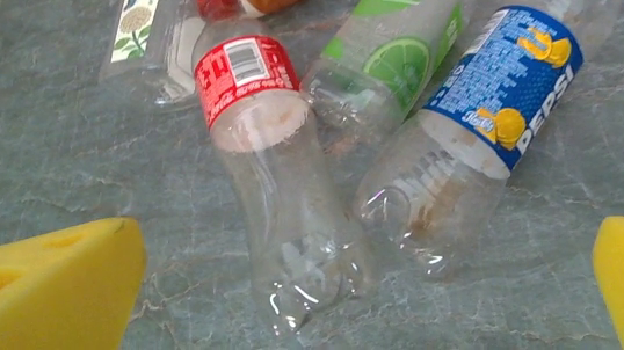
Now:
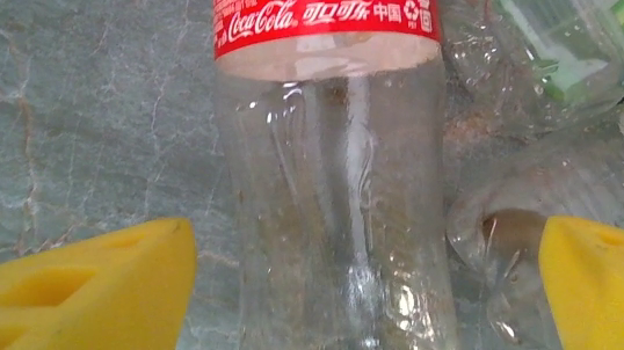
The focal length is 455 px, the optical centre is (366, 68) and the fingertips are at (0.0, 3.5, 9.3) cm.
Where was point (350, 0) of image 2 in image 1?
[252, 83]
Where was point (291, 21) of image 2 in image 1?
[232, 97]
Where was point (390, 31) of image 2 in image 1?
[271, 89]
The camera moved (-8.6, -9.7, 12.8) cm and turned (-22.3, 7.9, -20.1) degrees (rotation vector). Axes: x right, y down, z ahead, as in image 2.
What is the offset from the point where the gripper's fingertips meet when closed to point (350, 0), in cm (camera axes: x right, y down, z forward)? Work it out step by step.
Match in image 1: (252, 83)
Lens distortion: small
Corrected for the turn = (252, 83) rotated by (22.3, -7.9, 20.1) degrees = (206, -161)
Shift in y = -161 − 0 = -161 px
Pixels from centre = -161 − 68 = -229 px
Depth = (focal length × move down − pixels from centre × move ahead) ÷ shift = (455 × (-9.7) − (-229) × 12.8) ÷ (-161) = (-4413.5 − (-2931.2)) ÷ (-161) = -1482.3 ÷ (-161) = 9.2 cm
Right of the camera = (x − centre x) × depth ÷ focal length = (350 − 366) × 9.2 ÷ 455 = -0.3 cm
Down from the camera = (y − centre y) × depth ÷ focal length = (0 − 68) × 9.2 ÷ 455 = -1.4 cm
From the fingertips = (right, down, depth) − fingertips = (-0.3, -1.4, 9.2) − (0.0, 3.5, 9.3) = (-0.3, -4.9, -0.1) cm
Between the fingers? no
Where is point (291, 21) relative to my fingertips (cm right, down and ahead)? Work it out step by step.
Match in image 1: (232, 97)
Lens distortion: small
Corrected for the turn = (232, 97) rotated by (22.3, -7.9, 20.1) degrees = (179, -154)
Shift in y = -154 − 21 = -175 px
Pixels from centre = -154 − 68 = -222 px
Depth = (focal length × move down − pixels from centre × move ahead) ÷ shift = (455 × (-9.7) − (-222) × 12.8) ÷ (-175) = (-4413.5 − (-2841.6)) ÷ (-175) = -1571.9 ÷ (-175) = 9.0 cm
Right of the camera = (x − centre x) × depth ÷ focal length = (291 − 366) × 9.0 ÷ 455 = -1.5 cm
Down from the camera = (y − centre y) × depth ÷ focal length = (21 − 68) × 9.0 ÷ 455 = -0.9 cm
From the fingertips = (right, down, depth) − fingertips = (-1.5, -0.9, 9.0) − (0.0, 3.5, 9.3) = (-1.5, -4.4, -0.3) cm
Between the fingers? no
